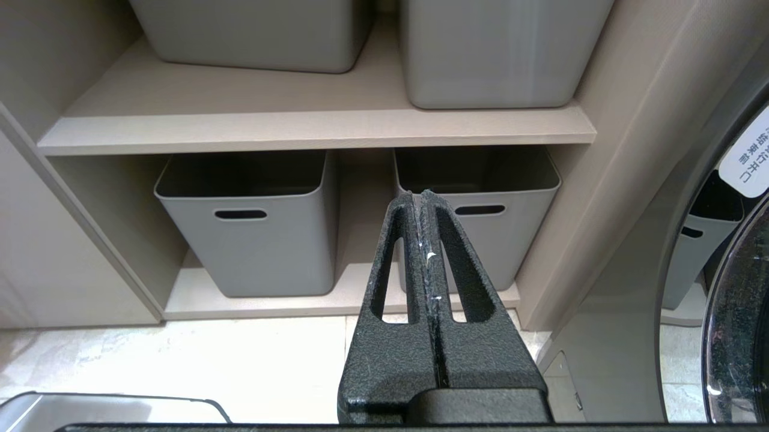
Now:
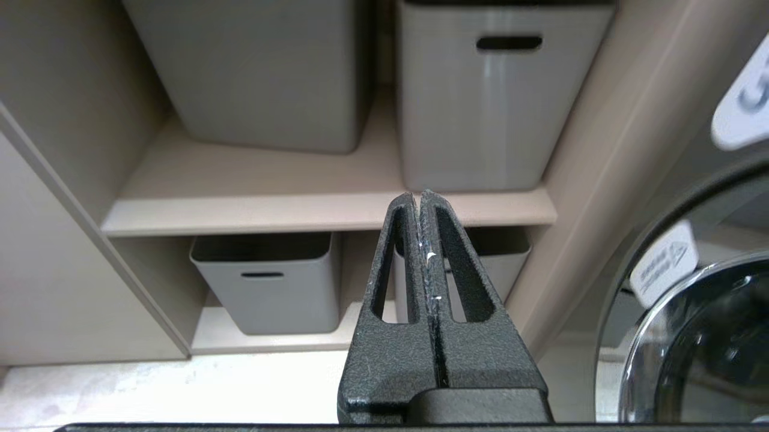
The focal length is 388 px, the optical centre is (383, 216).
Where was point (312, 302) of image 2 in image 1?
[302, 253]
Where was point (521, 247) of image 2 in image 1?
[548, 184]
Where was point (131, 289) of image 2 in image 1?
[84, 230]
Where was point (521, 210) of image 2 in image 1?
[552, 128]
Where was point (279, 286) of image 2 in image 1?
[262, 230]
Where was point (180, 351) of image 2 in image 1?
[152, 315]
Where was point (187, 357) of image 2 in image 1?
[161, 323]
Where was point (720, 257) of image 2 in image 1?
out of view
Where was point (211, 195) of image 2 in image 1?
[177, 113]
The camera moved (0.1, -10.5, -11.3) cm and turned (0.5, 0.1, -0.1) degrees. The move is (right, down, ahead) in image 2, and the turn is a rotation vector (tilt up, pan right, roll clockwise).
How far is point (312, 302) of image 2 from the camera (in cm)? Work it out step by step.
Match in image 1: (302, 253)
Lens distortion: small
With the camera's turn undone = (302, 253) rotated by (-0.5, -0.1, 0.1) degrees = (301, 256)
Shift in y = 256 - 302 = -46 px
Pixels from centre = 256 - 216 = 40 px
Depth = (focal length × move down - pixels from centre × move ahead) / shift = (388 × (-10.5) - 40 × (-11.3)) / (-46) = (-4074 - (-452)) / (-46) = -3622 / (-46) = 78.7 cm
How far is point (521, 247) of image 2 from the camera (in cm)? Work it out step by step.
Match in image 1: (548, 184)
Lens distortion: small
With the camera's turn undone = (548, 184) rotated by (-0.5, -0.1, 0.1) degrees = (547, 188)
Shift in y = 188 - 247 = -59 px
Pixels from centre = 188 - 216 = -28 px
Depth = (focal length × move down - pixels from centre × move ahead) / shift = (388 × (-10.5) - (-28) × (-11.3)) / (-59) = (-4074 - 316.4) / (-59) = -4390.4 / (-59) = 74.4 cm
